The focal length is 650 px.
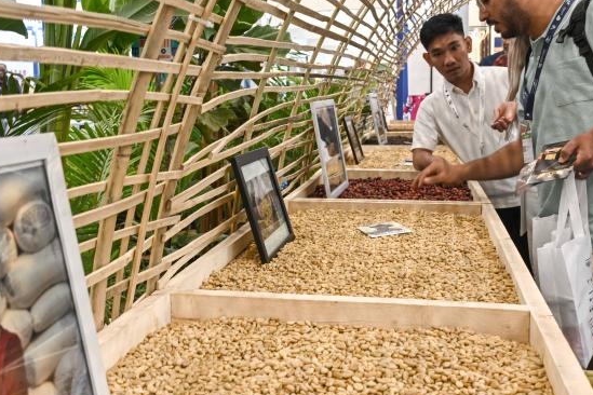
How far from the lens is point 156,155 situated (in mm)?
1372

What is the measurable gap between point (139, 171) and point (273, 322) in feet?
1.50

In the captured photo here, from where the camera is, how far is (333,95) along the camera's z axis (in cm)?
383

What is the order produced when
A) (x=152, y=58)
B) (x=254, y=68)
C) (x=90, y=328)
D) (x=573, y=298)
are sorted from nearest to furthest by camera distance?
(x=90, y=328)
(x=152, y=58)
(x=573, y=298)
(x=254, y=68)

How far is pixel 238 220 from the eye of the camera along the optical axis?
7.10 feet

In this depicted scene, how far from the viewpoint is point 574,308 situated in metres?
1.65

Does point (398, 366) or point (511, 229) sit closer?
point (398, 366)

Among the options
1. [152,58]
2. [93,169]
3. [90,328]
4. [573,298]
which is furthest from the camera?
[93,169]

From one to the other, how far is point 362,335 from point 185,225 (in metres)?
0.58

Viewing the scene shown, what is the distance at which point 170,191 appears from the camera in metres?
1.49

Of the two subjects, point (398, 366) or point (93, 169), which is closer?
point (398, 366)

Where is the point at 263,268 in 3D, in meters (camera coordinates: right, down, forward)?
(-0.10, 0.21, 1.91)

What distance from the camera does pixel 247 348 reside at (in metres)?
1.35

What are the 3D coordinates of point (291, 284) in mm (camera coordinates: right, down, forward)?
(-17, 235, 1760)

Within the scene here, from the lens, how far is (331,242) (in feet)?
7.24

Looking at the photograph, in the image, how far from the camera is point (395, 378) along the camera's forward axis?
121 cm

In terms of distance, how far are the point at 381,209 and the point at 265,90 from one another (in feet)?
2.63

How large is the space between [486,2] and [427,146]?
4.31ft

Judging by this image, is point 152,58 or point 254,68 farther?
point 254,68

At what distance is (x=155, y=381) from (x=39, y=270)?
0.52m

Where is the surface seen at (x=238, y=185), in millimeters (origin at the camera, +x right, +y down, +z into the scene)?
(-164, -34, 1788)

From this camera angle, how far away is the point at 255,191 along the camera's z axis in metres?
1.91

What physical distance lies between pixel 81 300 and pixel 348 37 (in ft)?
8.75
